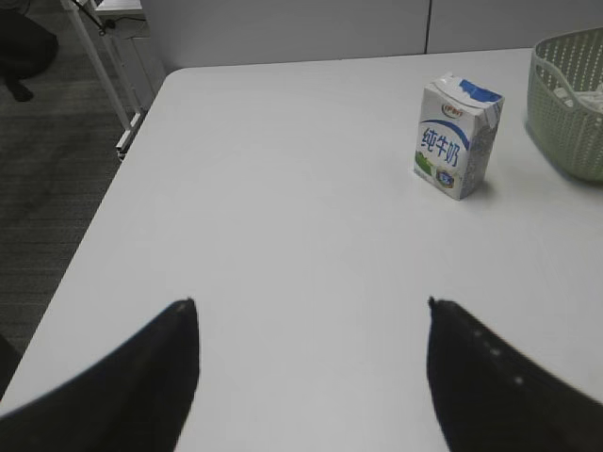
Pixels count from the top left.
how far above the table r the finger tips 230 mm.
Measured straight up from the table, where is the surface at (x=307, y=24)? 52 mm.
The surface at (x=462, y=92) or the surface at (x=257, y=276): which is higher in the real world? The surface at (x=462, y=92).
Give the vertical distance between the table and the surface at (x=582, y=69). 36 mm.
